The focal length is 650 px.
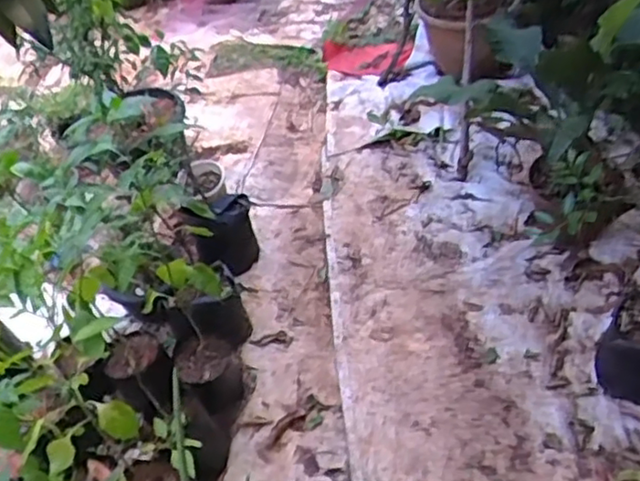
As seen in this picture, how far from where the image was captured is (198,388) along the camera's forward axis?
5.472ft

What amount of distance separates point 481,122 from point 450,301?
53.6cm

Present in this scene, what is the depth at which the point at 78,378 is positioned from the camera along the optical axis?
1.425 m

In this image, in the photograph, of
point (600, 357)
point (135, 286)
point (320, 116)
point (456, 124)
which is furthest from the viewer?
point (320, 116)

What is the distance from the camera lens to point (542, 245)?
6.455ft

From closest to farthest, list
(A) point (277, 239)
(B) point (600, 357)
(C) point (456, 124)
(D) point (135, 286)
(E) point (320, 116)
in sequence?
1. (B) point (600, 357)
2. (D) point (135, 286)
3. (A) point (277, 239)
4. (C) point (456, 124)
5. (E) point (320, 116)

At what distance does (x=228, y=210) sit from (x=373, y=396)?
0.745 metres

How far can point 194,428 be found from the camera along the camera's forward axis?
5.237 ft

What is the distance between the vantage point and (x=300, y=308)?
2007 mm

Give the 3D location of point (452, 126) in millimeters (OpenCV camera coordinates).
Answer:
(517, -444, 2526)

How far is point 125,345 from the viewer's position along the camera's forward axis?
1828mm

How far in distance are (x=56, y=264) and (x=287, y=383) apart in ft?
2.839

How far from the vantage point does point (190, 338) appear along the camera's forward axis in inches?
67.18

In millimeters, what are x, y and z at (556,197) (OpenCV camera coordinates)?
(713, -128, 1935)

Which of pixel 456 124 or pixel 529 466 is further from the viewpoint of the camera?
pixel 456 124

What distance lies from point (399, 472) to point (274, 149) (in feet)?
5.166

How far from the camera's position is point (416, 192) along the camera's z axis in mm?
2284

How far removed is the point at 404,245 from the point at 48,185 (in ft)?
3.914

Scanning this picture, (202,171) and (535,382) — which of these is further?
(202,171)

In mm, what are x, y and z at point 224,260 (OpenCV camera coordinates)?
(-286, 59, 1971)

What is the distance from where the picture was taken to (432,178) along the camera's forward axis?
233.6 cm

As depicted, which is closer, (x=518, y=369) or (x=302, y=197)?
(x=518, y=369)

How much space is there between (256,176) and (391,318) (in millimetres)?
923
